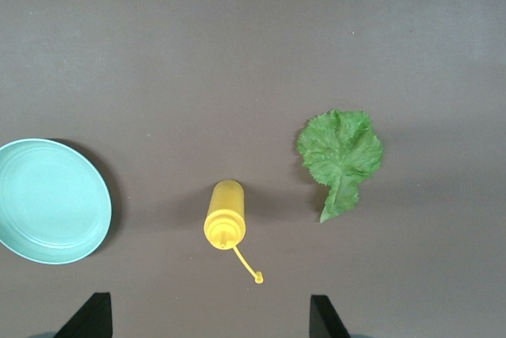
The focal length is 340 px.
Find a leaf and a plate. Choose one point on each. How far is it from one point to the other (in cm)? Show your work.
Leaf: at (340, 147), depth ≈ 48.4 cm
Plate: at (45, 203), depth ≈ 51.9 cm
Gap across the image ≈ 45.2 cm
Depth gap = 51.9 - 48.4 = 3.5 cm
Distance = √(gap across the image² + depth gap²) = √(45.2² + 3.5²) = 45.3 cm
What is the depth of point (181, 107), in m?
0.481
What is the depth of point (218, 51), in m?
0.459
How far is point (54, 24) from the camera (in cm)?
45.4
